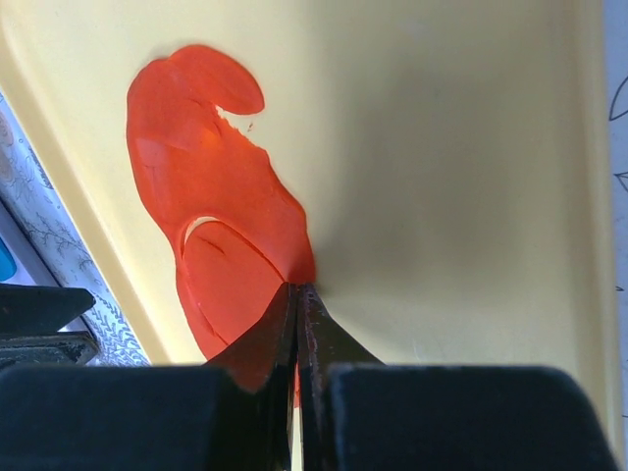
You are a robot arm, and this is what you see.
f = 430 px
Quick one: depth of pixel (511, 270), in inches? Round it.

4

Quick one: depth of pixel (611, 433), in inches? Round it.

4

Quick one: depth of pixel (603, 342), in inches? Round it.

4

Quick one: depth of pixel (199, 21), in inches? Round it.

5

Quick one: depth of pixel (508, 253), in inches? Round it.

4

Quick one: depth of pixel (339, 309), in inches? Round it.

6

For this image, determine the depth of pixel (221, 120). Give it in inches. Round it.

5

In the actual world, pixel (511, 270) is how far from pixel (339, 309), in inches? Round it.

2

